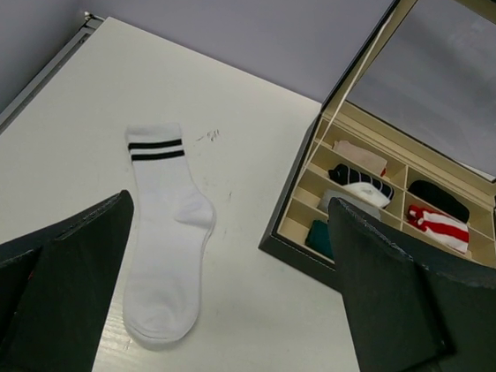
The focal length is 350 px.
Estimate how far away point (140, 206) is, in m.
0.43
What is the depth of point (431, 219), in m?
0.51
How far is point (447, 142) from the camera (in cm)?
61.4
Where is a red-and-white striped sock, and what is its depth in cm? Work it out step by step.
Pixel: (443, 228)
Edges: (407, 210), (468, 240)
Size in pixels = √((468 - 407)² + (240 - 210)²) = 68 px
Actual size ≈ 9.6 cm
Depth = focal length × actual size / size in pixels = 350 × 9.6 / 68 = 49.4 cm
